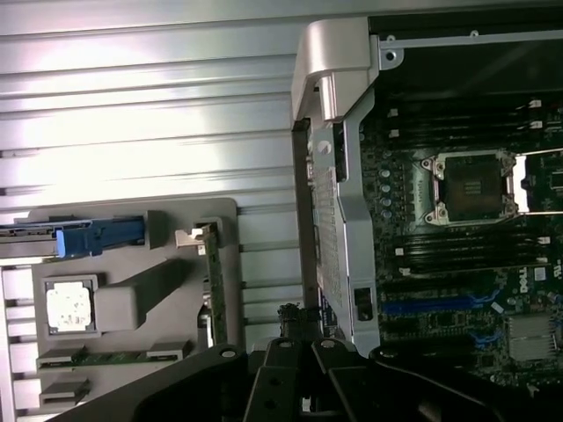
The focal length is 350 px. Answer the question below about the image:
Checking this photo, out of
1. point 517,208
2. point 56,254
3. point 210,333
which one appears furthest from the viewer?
point 517,208

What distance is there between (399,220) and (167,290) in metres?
0.236

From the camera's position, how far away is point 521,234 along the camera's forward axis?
1.156 ft

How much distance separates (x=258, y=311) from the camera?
37.3 cm

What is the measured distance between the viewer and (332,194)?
0.234 meters

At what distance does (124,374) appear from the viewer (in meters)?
0.363

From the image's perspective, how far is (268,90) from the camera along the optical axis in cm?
36.4

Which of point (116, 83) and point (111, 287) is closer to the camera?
point (111, 287)

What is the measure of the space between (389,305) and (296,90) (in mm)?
231

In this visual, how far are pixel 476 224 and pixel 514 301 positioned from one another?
0.296 feet

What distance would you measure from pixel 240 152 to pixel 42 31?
0.246 m

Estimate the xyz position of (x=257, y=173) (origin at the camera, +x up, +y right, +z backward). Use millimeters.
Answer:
(44, -25, -368)

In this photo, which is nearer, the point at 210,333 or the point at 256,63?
the point at 210,333

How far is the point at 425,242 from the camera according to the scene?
351 mm

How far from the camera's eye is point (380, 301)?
0.355 meters

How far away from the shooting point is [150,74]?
0.363 metres

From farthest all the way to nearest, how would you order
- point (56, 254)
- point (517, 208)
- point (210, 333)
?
point (517, 208) > point (210, 333) > point (56, 254)

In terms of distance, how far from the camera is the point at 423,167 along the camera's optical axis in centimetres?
35.0

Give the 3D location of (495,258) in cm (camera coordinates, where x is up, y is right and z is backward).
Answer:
(-4.4, 22.1, -35.2)

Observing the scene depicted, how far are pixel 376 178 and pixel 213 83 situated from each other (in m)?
0.197

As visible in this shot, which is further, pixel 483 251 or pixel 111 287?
pixel 483 251

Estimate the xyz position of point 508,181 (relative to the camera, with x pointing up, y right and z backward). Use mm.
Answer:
(34, 231, -347)

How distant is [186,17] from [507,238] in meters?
0.404
